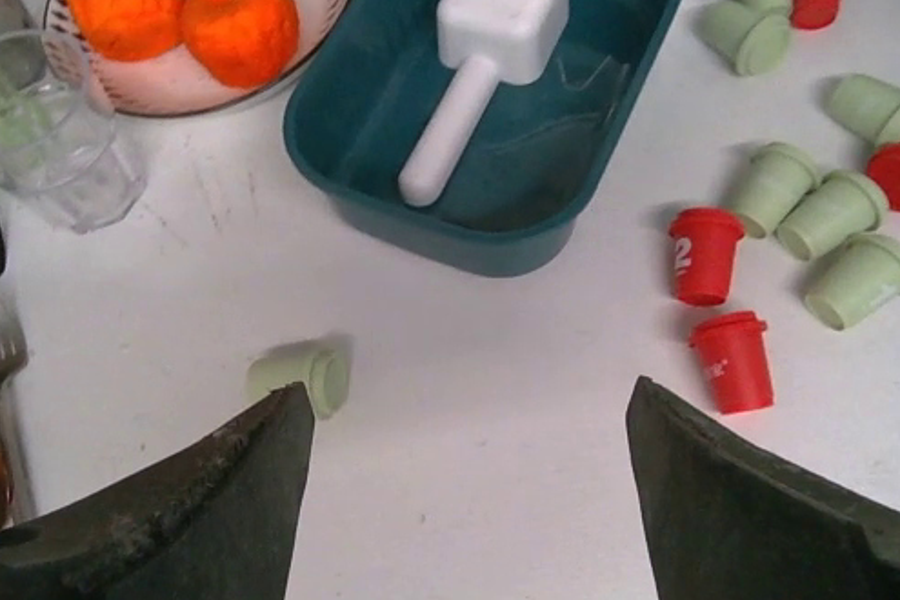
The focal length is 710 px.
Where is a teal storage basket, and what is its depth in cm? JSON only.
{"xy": [526, 177], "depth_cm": 40.1}
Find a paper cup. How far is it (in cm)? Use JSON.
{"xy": [879, 271], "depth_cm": 32.5}
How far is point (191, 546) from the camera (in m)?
0.084
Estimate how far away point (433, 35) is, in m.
0.449
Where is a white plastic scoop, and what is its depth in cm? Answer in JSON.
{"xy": [502, 13], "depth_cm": 39.8}
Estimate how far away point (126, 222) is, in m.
0.424
